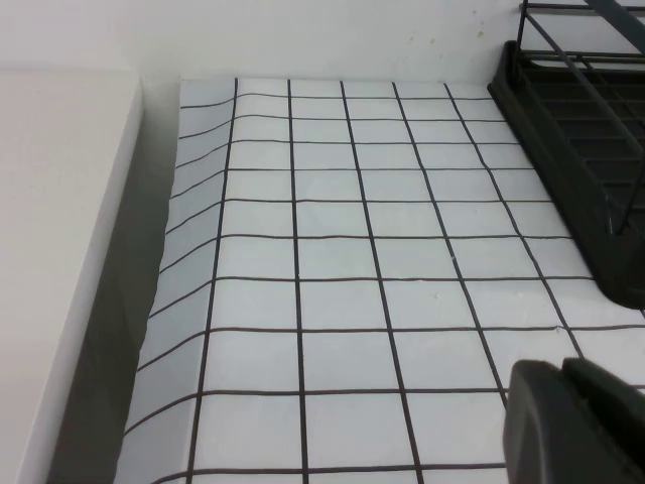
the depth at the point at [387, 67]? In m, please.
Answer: 0.579 m
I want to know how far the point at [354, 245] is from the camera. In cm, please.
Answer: 39.5 cm
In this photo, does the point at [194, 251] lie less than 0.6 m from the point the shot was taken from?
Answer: yes
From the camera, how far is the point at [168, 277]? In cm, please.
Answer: 37.3 cm
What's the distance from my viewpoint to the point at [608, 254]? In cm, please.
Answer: 37.4 cm
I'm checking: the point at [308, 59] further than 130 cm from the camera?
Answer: no
